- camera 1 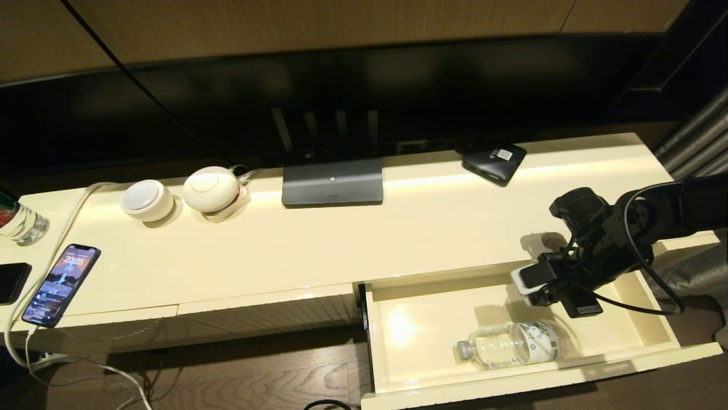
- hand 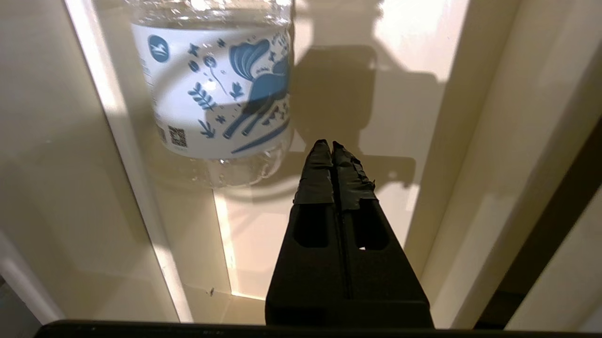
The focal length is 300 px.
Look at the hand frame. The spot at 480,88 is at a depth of 252 millimeters.
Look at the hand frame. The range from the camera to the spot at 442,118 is 274 millimeters.
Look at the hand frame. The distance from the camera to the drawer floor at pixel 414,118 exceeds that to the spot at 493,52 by 45 millimeters.
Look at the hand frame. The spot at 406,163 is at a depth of 307 millimeters.
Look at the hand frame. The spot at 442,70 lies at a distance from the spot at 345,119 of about 90 millimeters.
